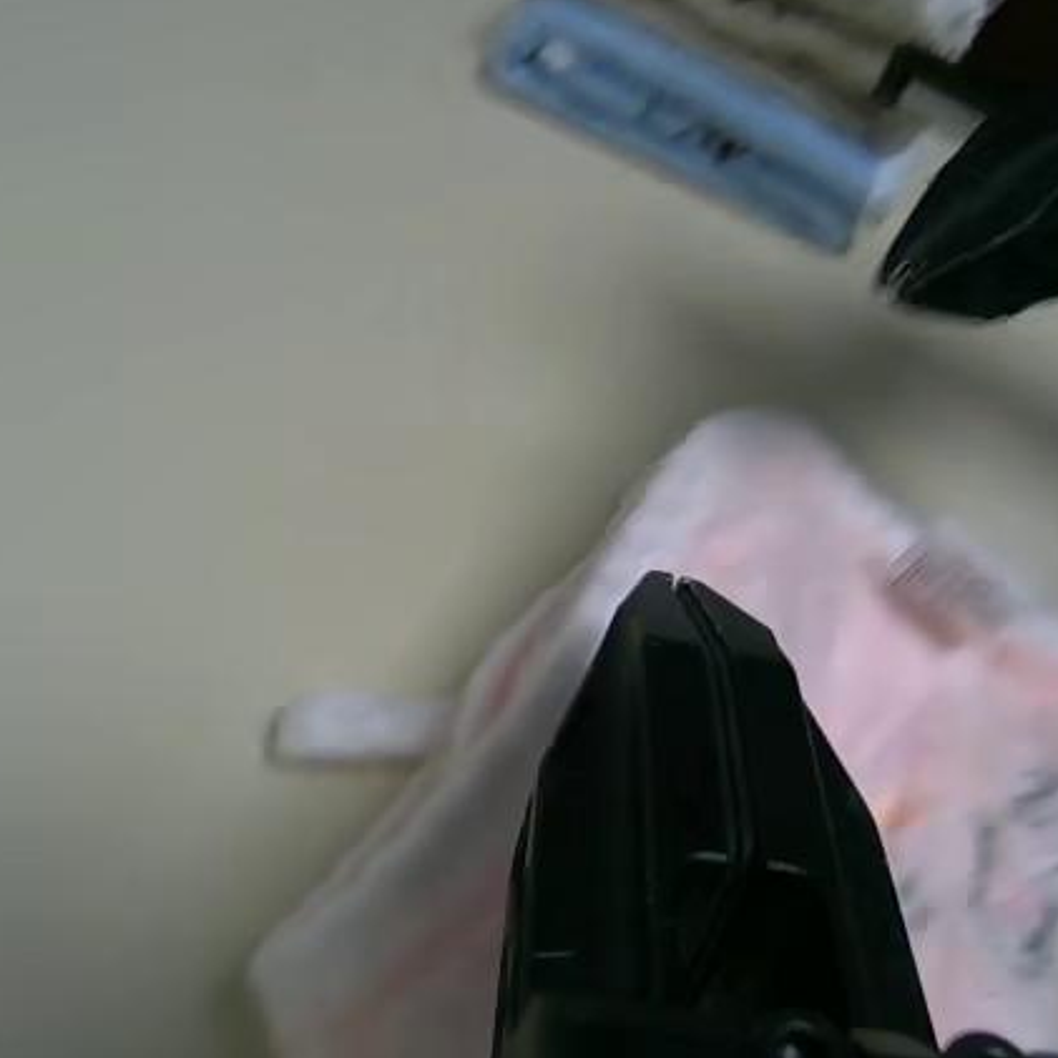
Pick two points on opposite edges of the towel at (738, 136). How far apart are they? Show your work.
Actual span ~ 14.7 cm
Endpoints: (504, 32), (887, 203)
Span in pixels = sqrt((887 - 504)**2 + (203 - 32)**2) = 419 px
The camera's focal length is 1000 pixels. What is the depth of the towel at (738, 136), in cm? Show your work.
Distance = focal length * actual span / span in pixels = 1000 * 14.7 / 419 = 35.1 cm
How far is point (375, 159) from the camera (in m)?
0.314
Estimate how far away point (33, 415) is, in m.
0.219
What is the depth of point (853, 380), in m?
0.324
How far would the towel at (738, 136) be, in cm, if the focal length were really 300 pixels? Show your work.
Distance = focal length * actual span / span in pixels = 300 * 14.7 / 419 = 10.5 cm
